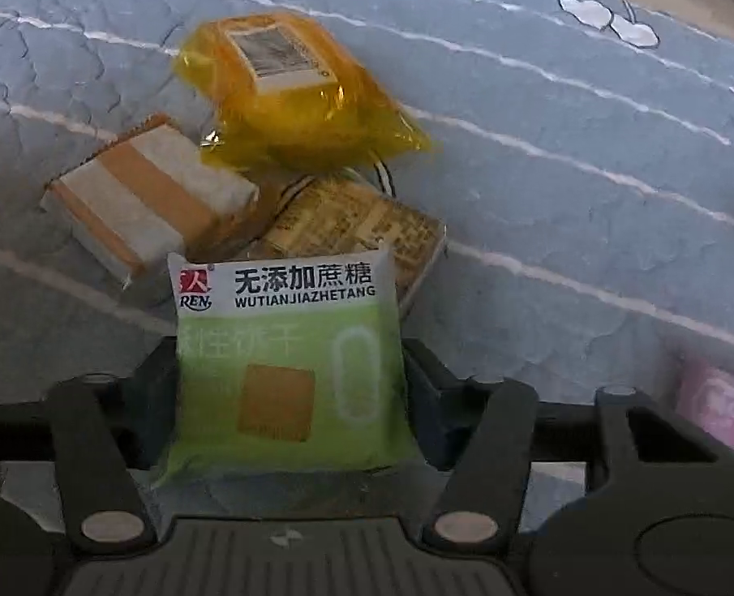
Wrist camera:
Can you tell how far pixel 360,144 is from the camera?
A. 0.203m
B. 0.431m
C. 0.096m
A
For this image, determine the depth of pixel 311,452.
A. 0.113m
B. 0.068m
A
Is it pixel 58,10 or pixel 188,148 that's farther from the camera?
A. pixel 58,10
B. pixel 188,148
A
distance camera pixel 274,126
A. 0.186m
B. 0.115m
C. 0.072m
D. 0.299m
A
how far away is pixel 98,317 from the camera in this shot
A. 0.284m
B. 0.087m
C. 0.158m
C
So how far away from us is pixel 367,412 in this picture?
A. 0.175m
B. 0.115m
B
